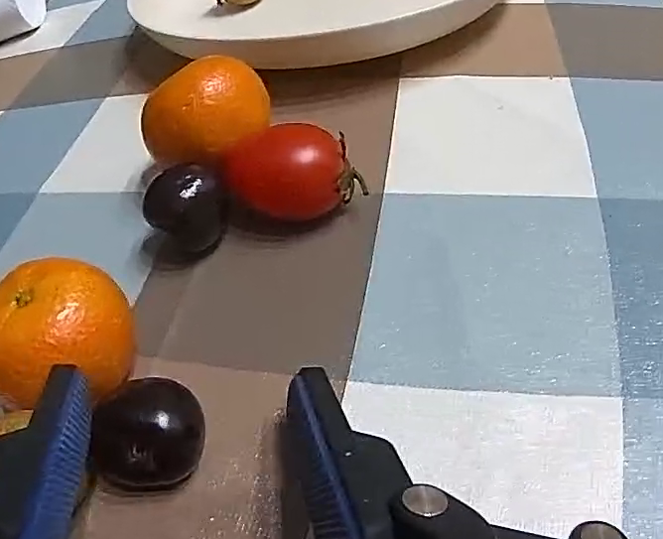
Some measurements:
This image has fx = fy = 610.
the counter at 656,168 behind the orange at 53,332 (depth):
5 centimeters
depth to the plate at 358,29:
20 centimeters
depth of the dark plum at 147,431:
12 centimeters
the spot at 95,488 depth from viewpoint:
13 centimeters
sensor-to-spot at 416,425 distance:
13 centimeters
viewer distance to the spot at 278,49:
21 centimeters
deeper of the spot at 241,327 and the spot at 540,460:
the spot at 241,327
the spot at 234,406 camera depth:
14 centimeters
